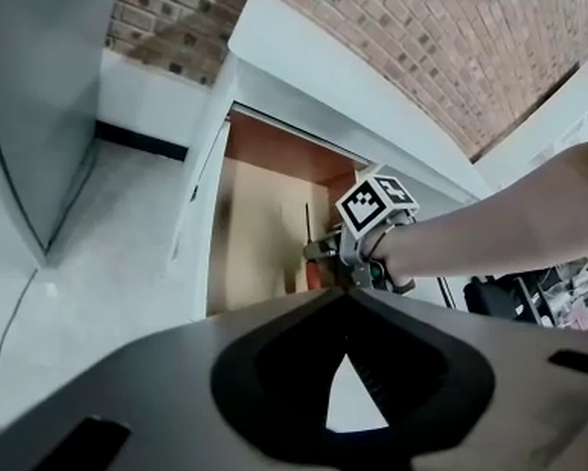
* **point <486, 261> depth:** 18.4 cm
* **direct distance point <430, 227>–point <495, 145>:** 172.3 cm
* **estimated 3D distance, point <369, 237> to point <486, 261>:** 14.1 cm
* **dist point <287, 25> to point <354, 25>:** 45.8 cm
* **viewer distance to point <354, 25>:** 55.3 cm
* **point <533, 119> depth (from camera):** 90.6 cm
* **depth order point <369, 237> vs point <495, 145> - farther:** Point <495, 145>
